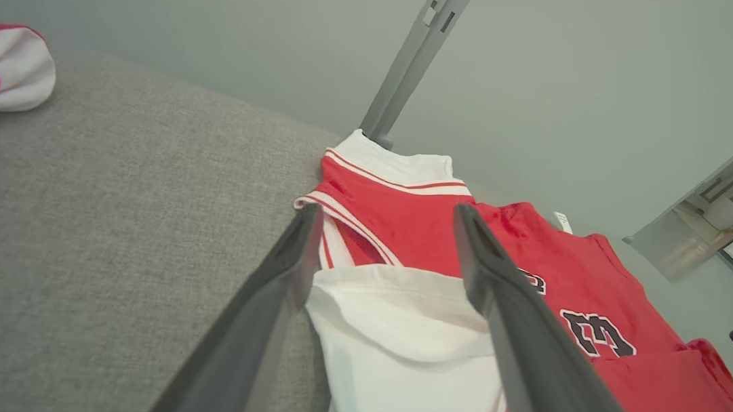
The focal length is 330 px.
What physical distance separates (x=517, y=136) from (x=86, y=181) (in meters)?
0.767

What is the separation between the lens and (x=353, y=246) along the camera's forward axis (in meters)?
0.212

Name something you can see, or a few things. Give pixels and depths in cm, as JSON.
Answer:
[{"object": "white sleeve", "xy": [405, 343], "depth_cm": 17.2}]

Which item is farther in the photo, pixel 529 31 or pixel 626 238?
pixel 626 238

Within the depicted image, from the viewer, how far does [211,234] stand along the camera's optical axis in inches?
6.95

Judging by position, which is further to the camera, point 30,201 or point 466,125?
point 466,125

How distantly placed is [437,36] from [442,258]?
0.477 meters

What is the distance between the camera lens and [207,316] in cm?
14.7

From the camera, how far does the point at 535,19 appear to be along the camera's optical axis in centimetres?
57.0

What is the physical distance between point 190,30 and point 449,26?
0.422 m

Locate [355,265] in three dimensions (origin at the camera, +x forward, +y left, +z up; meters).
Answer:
(0.202, 0.006, -0.036)

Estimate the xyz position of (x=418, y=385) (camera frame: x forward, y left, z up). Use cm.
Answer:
(16.1, -2.5, -8.7)

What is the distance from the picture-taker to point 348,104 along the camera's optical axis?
625 mm

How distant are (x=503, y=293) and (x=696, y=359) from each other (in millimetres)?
398

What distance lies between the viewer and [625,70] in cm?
65.8

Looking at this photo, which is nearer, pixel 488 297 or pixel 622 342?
pixel 488 297

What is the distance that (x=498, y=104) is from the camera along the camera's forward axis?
2.228ft

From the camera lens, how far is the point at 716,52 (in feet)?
2.135
